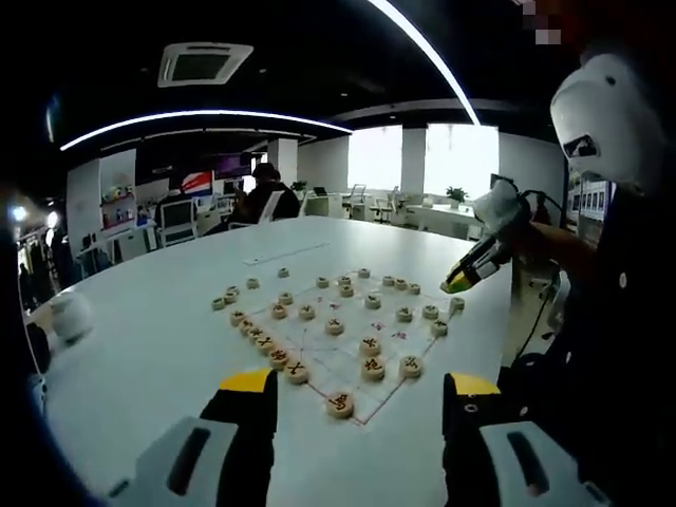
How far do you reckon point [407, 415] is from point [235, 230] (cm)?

About 108.5 centimeters.

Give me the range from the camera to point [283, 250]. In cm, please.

Somewhere near 65.9 centimeters.

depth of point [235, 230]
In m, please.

I'd say 0.980 meters.

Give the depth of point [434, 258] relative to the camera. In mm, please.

Around 619 millimeters.

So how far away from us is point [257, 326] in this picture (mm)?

Close to 286 millimeters.

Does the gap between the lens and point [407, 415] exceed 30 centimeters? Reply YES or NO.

NO.

